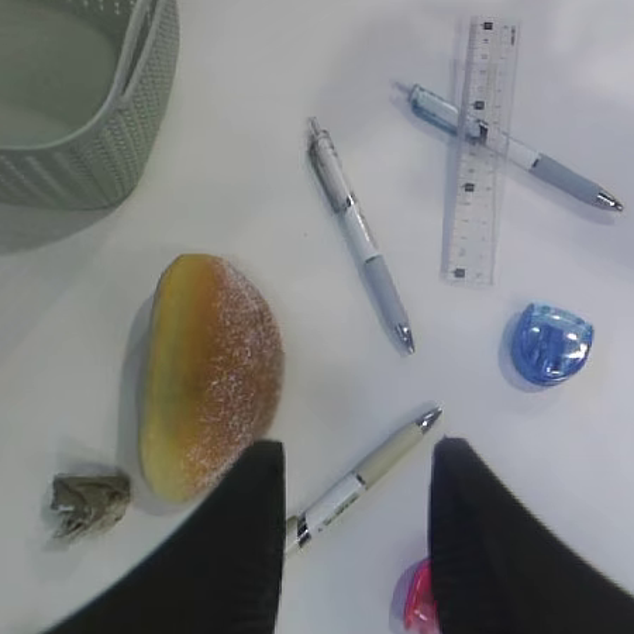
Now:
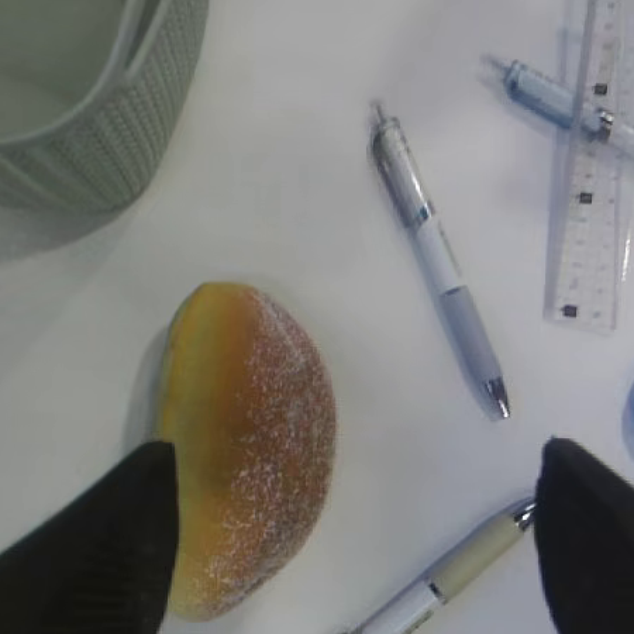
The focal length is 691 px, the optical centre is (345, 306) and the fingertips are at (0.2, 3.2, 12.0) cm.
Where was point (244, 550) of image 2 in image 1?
[216, 438]
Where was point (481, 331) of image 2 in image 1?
[392, 288]
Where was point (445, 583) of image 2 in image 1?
[367, 474]
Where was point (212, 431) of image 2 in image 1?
[190, 353]
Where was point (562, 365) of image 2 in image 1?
[454, 313]
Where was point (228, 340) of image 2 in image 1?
[200, 290]
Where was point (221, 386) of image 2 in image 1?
[196, 322]
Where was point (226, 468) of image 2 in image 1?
[201, 379]
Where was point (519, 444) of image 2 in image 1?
[421, 372]
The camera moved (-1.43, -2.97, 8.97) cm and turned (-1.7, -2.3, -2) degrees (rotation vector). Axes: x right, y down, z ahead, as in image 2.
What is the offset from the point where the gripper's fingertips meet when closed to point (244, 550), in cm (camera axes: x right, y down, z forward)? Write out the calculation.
Match in image 1: (216, 438)
Lens distortion: small
With the camera's turn undone = (216, 438) rotated by (1.7, 2.3, 2) degrees = (241, 412)
Shift in y = 412 − 550 = -138 px
Pixels from centre = 412 − 306 = 106 px
Depth = (focal length × move down − pixels from centre × move ahead) ÷ shift = (691 × (-2.97) − 106 × 8.97) ÷ (-138) = (-2052.27 − 950.82) ÷ (-138) = -3003.09 ÷ (-138) = 21.8 cm
Right of the camera = (x − centre x) × depth ÷ focal length = (244 − 345) × 21.8 ÷ 691 = -3.2 cm
Down from the camera = (y − centre y) × depth ÷ focal length = (550 − 306) × 21.8 ÷ 691 = 7.7 cm
From the fingertips = (right, down, depth) − fingertips = (-3.2, 7.7, 21.8) − (0.2, 3.2, 12.0) = (-3.4, 4.5, 9.8) cm
Between the fingers? no
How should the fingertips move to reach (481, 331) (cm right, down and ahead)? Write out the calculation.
Match in image 1: (392, 288)
Lens distortion: small
With the camera's turn undone = (392, 288) rotated by (1.7, 2.3, 2) degrees = (421, 270)
Shift in y = 270 − 331 = -61 px
Pixels from centre = 270 − 306 = -36 px
Depth = (focal length × move down − pixels from centre × move ahead) ÷ shift = (691 × (-2.97) − (-36) × 8.97) ÷ (-61) = (-2052.27 − (-322.92)) ÷ (-61) = -1729.35 ÷ (-61) = 28.3 cm
Right of the camera = (x − centre x) × depth ÷ focal length = (481 − 345) × 28.3 ÷ 691 = 5.6 cm
Down from the camera = (y − centre y) × depth ÷ focal length = (331 − 306) × 28.3 ÷ 691 = 1.0 cm
From the fingertips = (right, down, depth) − fingertips = (5.6, 1.0, 28.3) − (0.2, 3.2, 12.0) = (5.4, -2.2, 16.3) cm
Between the fingers? no
